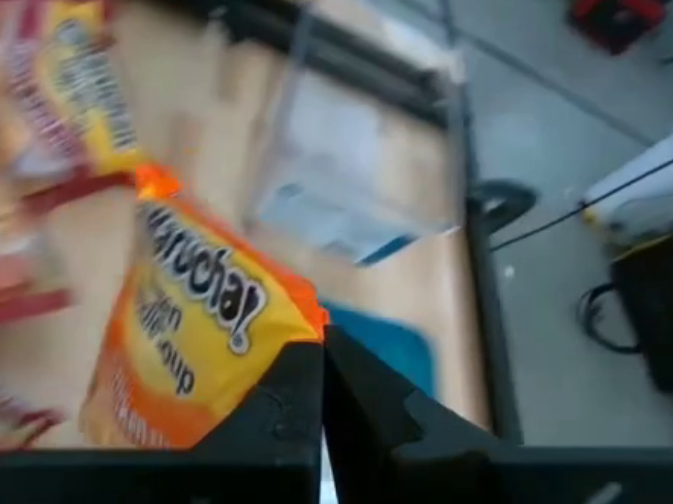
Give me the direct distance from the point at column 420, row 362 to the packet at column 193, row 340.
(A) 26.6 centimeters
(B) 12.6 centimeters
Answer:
A
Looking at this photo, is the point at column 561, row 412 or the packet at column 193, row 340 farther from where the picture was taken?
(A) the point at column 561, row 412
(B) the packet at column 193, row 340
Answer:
A
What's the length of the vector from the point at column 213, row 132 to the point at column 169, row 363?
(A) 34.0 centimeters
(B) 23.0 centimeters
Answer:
A
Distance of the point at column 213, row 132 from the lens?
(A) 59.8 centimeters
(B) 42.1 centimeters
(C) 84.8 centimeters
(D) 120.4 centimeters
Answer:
B
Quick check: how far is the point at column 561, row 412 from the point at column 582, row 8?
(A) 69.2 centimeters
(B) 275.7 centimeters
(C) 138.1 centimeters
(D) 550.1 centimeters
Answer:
B
